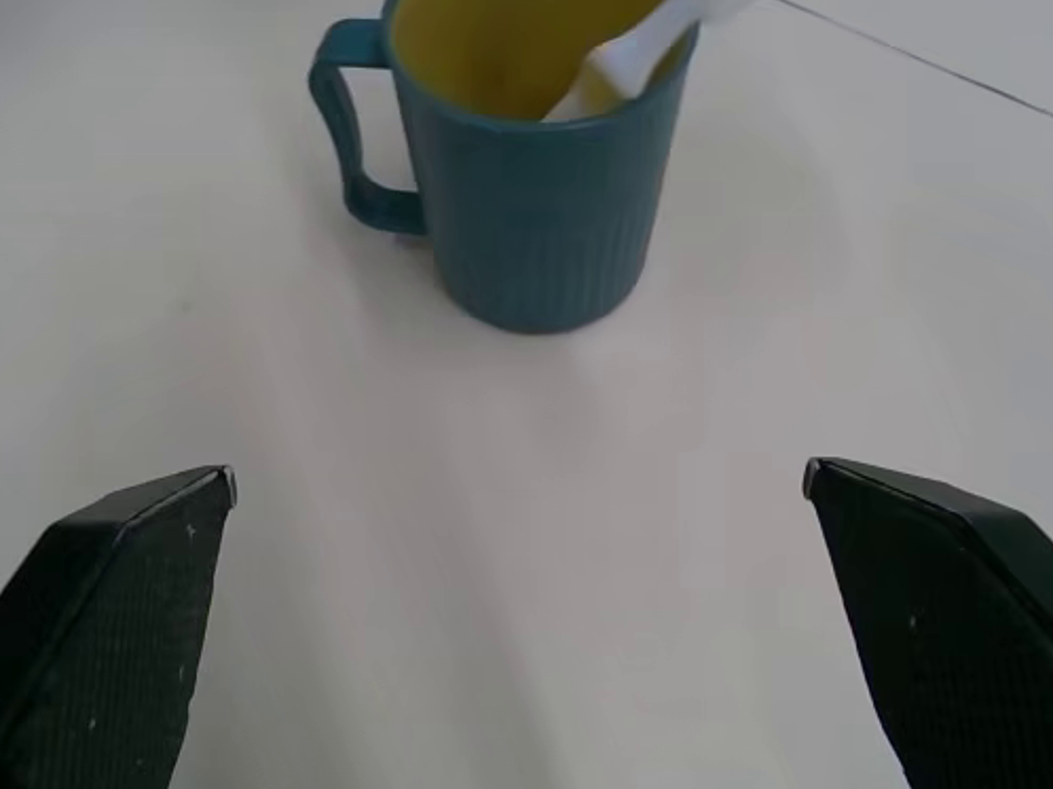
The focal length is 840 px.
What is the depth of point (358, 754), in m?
0.207
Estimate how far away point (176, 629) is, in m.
0.084
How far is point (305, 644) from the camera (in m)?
0.220
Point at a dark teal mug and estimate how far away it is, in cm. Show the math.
Position in the image: (536, 212)
Opposite edges: (312, 74), (667, 153)
Size in the image = √((667 − 312)² + (153 − 74)²) = 364 px
True size ≈ 9.6 cm
Depth = focal length × true size ÷ size in the image = 840 × 9.6 ÷ 364 = 22.2 cm
